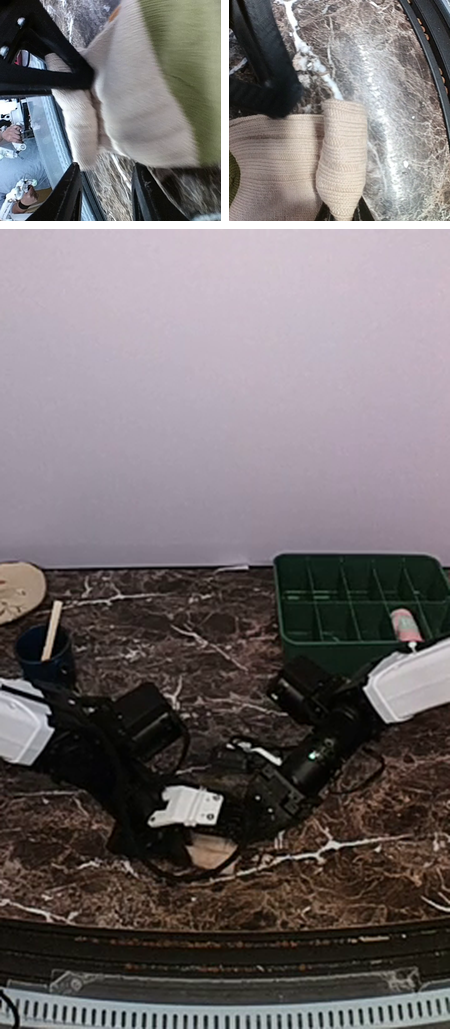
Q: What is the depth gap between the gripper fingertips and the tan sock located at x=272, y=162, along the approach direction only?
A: 0.3 inches
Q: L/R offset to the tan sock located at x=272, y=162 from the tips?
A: left 1.6 inches
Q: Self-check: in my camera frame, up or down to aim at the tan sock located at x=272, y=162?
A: up
